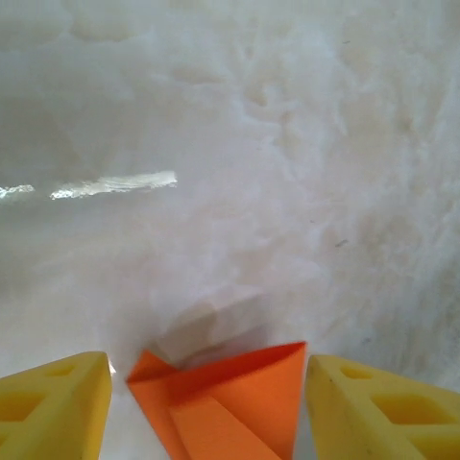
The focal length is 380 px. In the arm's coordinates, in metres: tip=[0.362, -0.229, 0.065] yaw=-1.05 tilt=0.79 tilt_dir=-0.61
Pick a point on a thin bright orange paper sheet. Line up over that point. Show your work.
Thin bright orange paper sheet: at (228, 410)
Going straight down, the gripper lands at: (109, 315)
Gap right in the picture ≈ 0.032 m
Gap up in the picture ≈ -0.035 m
Picture right, in the arm's axes = (cos(yaw), sin(yaw)) = (cos(-1.05), sin(-1.05)) = (0.498, -0.867)
Picture up, in the arm's axes = (-sin(yaw), cos(yaw)) = (0.867, 0.498)
Move = gap right × picture right + gap up × picture up = 0.032 × (0.498, -0.867) + (-0.035) × (0.867, 0.498) = (-0.014, -0.045) m
Goal = tip + move = (0.362, -0.229) + (-0.014, -0.045) = (0.348, -0.274) m
Length of the move = √((-0.014)² + (-0.045)²) = 0.047 m
Lined up already (within 0.02 m)? 0.047 ≥ 0.02, so no
